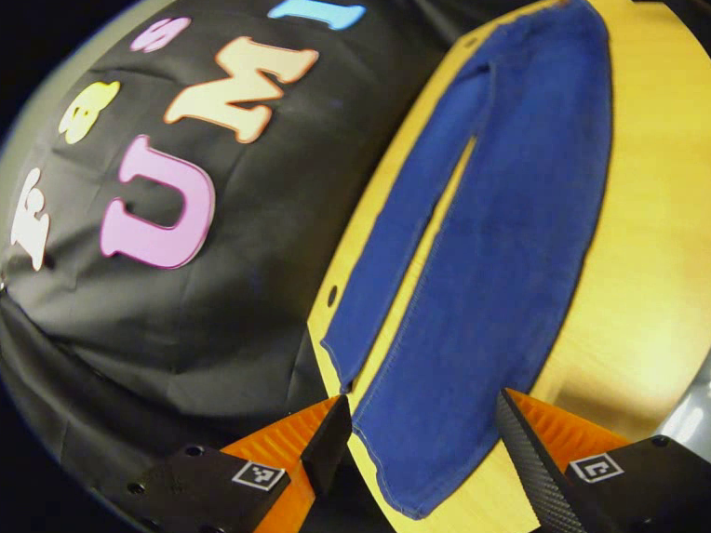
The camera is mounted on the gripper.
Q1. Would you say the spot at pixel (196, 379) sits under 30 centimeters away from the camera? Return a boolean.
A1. false

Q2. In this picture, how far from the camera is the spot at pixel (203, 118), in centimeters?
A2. 58.7 centimeters

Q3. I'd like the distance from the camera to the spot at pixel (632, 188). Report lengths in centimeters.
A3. 12.7 centimeters

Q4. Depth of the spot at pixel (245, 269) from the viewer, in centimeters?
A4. 73.1 centimeters

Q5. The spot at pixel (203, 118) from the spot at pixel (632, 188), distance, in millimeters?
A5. 817 millimeters

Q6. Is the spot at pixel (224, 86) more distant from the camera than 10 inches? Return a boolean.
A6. true

